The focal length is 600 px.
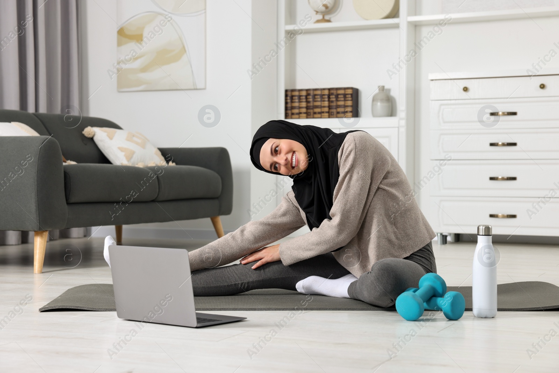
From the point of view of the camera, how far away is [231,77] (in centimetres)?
406

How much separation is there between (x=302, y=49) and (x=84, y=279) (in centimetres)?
270

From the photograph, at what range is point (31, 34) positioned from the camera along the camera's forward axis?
152 inches

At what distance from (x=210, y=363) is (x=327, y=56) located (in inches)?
139

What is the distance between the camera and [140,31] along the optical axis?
4230 millimetres

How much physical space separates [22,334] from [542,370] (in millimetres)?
1141

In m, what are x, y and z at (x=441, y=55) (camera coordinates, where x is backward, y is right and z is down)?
(-4.20, 1.13, -0.91)

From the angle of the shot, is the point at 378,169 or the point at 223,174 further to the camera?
the point at 223,174

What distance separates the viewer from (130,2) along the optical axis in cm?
425

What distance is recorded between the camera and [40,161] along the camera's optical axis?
250 cm

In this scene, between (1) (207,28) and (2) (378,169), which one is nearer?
(2) (378,169)

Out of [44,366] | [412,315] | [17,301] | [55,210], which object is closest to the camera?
[44,366]

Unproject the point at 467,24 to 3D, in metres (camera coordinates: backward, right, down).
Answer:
(-4.12, 1.29, -1.11)

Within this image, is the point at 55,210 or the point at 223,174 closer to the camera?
the point at 55,210

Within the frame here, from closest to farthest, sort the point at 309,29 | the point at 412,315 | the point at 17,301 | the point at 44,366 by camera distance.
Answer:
the point at 44,366
the point at 412,315
the point at 17,301
the point at 309,29

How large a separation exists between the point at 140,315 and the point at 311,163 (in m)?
0.67

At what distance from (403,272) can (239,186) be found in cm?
255

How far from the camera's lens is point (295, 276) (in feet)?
6.36

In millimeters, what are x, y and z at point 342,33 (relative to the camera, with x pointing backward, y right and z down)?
(-4371, 462, -1119)

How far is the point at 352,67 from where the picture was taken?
4359mm

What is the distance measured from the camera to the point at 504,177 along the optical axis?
3.70m

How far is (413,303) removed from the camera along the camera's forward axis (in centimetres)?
153

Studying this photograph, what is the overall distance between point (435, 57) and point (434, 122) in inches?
24.3
